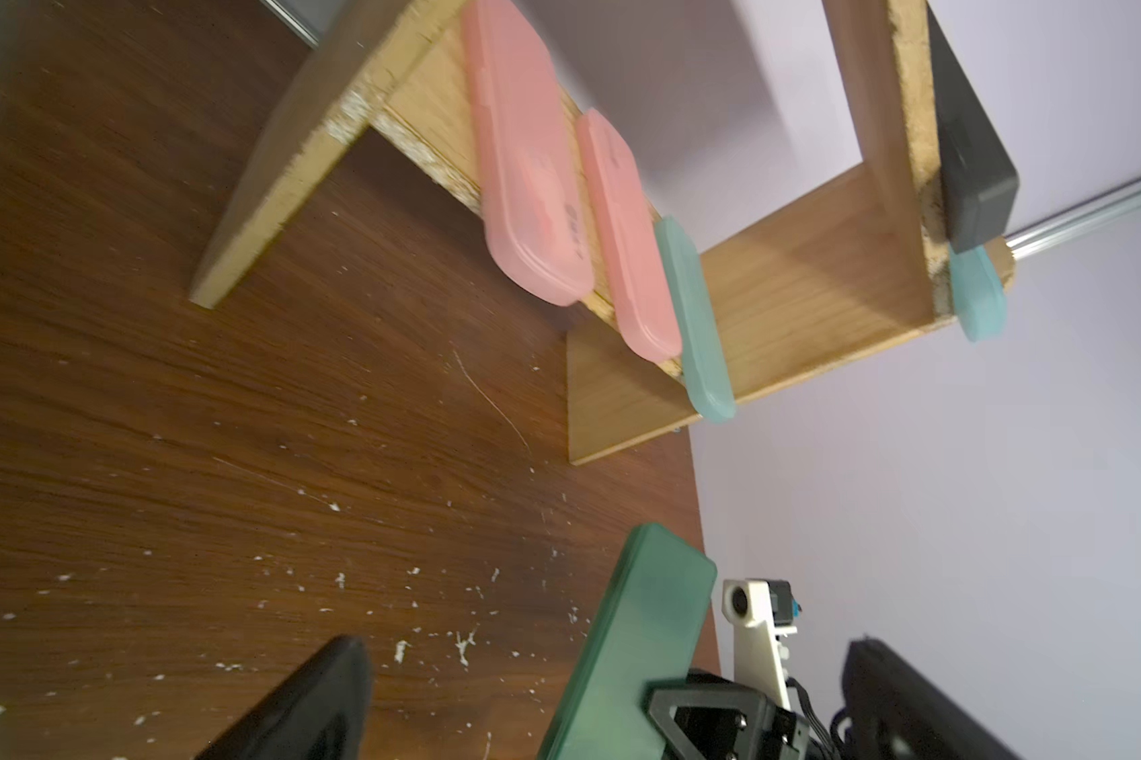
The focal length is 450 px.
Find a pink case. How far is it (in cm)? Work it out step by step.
Position in the image: (635, 271)
Edge pixels: (596, 110), (656, 361)
Size in the image = sqrt((656 - 596)^2 + (361 - 110)^2) = 258 px
True size ≈ 21.6 cm
Distance from the camera = focal length * true size / size in the image = 450 * 21.6 / 258 = 37.7 cm
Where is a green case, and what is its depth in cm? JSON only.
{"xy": [649, 621], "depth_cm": 30.8}
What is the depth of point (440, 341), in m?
0.478
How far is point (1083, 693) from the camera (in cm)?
54.7
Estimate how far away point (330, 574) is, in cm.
32.2
